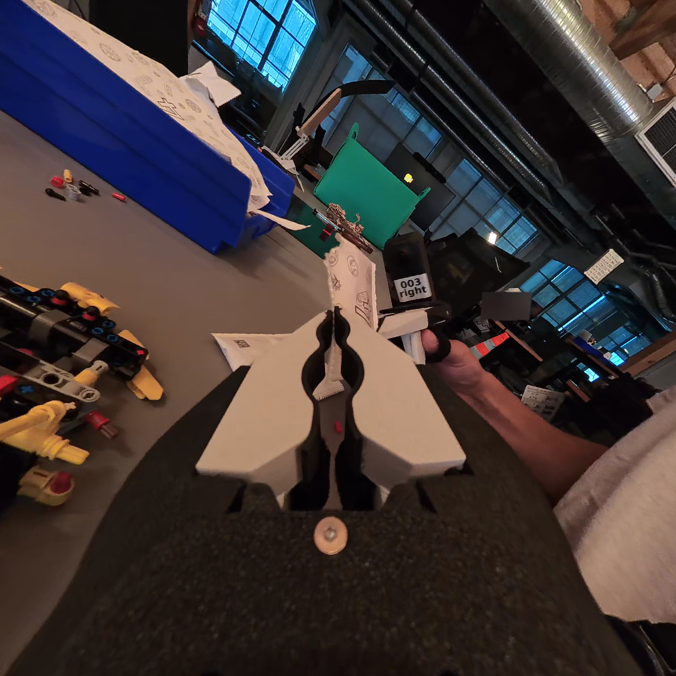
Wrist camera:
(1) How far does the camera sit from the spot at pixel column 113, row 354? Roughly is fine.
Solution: The spot at pixel column 113, row 354 sits about 6 inches away.
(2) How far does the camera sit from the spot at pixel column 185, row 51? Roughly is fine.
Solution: The spot at pixel column 185, row 51 sits about 43 inches away.
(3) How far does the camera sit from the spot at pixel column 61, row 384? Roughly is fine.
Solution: The spot at pixel column 61, row 384 sits about 5 inches away.
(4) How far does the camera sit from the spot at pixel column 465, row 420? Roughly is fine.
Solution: The spot at pixel column 465, row 420 sits about 3 inches away.
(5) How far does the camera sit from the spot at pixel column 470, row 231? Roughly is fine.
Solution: The spot at pixel column 470, row 231 sits about 50 inches away.
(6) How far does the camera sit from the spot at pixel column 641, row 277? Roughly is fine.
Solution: The spot at pixel column 641, row 277 sits about 194 inches away.
